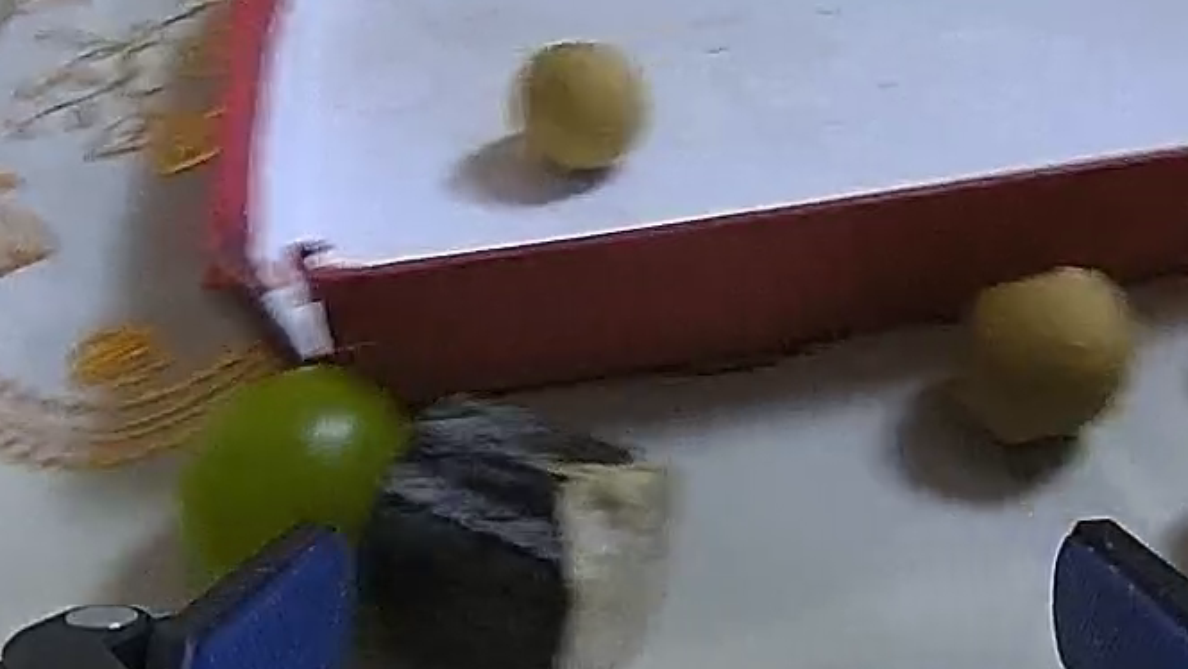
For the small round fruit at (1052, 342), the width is 0.026 m.
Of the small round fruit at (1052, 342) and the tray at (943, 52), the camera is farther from the tray.
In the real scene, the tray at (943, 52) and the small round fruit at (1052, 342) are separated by 0.137 m, point to point.
